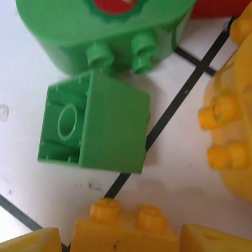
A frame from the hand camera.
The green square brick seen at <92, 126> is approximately 41 mm in width.
